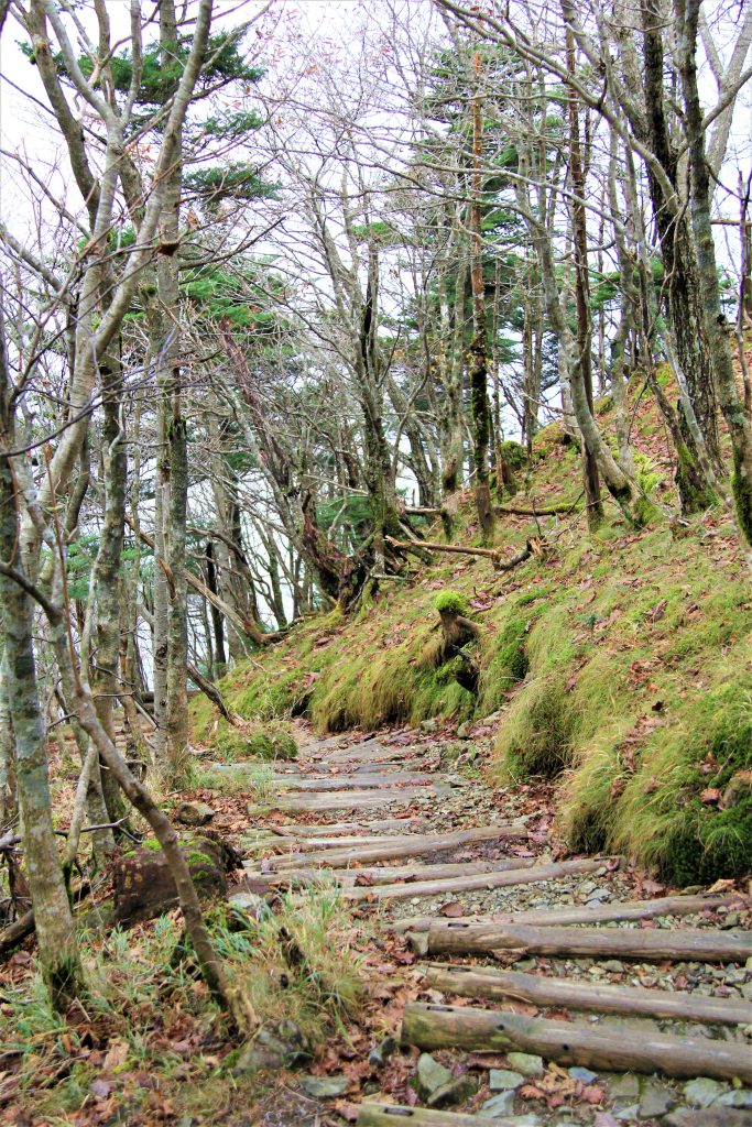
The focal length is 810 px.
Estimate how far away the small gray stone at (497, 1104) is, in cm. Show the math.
Opposite edges: (478, 1111), (513, 1111)
Real size ≈ 12.5 cm
Size in pixels = 513 − 478 = 35 px
Depth = focal length × real size ÷ size in pixels = 810 × 12.5 ÷ 35 = 289.3 cm
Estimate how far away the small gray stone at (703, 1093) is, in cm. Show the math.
Opposite edges: (683, 1089), (723, 1089)
Real size ≈ 14.0 cm
Size in pixels = 723 − 683 = 40 px
Depth = focal length × real size ÷ size in pixels = 810 × 14.0 ÷ 40 = 283.5 cm
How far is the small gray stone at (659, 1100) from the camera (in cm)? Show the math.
Opposite edges: (638, 1102), (675, 1102)
Real size ≈ 12.8 cm
Size in pixels = 675 − 638 = 37 px
Depth = focal length × real size ÷ size in pixels = 810 × 12.8 ÷ 37 = 280.2 cm
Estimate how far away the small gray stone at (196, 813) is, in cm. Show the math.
Opposite edges: (175, 814), (214, 815)
Real size ≈ 27.0 cm
Size in pixels = √((214 − 175)² + (815 − 814)²) = 39 px
Depth = focal length × real size ÷ size in pixels = 810 × 27.0 ÷ 39 = 560.8 cm
